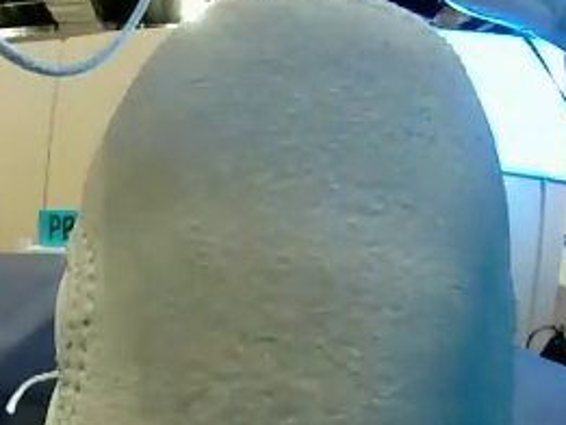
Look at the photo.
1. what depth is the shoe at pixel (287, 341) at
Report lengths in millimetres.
around 44 mm
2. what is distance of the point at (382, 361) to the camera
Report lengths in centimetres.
around 4.5 cm
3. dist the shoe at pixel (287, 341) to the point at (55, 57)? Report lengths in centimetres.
around 273.3 cm
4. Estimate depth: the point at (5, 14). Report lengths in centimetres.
around 502.1 cm
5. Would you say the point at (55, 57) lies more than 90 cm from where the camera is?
yep
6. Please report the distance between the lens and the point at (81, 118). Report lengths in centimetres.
around 227.3 cm
